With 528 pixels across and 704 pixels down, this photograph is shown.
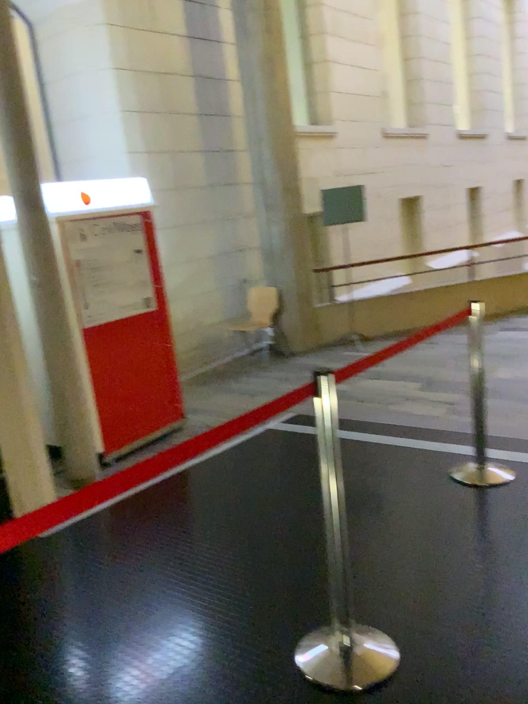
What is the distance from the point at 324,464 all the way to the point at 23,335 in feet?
7.40

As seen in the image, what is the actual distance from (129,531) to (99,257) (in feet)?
7.11

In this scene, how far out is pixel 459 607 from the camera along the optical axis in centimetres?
246

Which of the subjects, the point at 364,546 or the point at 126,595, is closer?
the point at 126,595

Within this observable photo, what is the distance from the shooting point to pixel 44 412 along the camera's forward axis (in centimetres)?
438

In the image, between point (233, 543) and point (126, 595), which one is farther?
point (233, 543)

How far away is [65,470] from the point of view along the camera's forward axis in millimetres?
4474

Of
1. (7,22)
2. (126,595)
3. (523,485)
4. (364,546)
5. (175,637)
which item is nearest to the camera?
(175,637)

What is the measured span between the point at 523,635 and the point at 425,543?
2.38 ft

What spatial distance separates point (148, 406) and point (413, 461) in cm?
202

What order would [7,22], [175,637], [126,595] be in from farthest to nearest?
[7,22] > [126,595] > [175,637]

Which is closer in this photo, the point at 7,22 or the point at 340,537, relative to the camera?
the point at 340,537

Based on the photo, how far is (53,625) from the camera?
2.57 m

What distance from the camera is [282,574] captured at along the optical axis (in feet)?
9.32

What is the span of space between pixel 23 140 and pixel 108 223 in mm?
799

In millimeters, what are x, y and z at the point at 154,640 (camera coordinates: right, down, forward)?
(-408, 1073, 2427)

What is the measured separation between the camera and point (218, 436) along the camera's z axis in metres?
1.71

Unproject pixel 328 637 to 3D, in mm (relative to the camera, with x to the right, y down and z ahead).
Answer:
(226, 1007, 2302)

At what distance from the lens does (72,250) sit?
4.48m

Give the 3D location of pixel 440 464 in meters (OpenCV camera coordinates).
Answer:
(1.08, 0.68, 3.97)

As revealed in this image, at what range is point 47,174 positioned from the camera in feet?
16.1

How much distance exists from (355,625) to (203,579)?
751mm

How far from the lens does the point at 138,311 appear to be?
4.90 meters
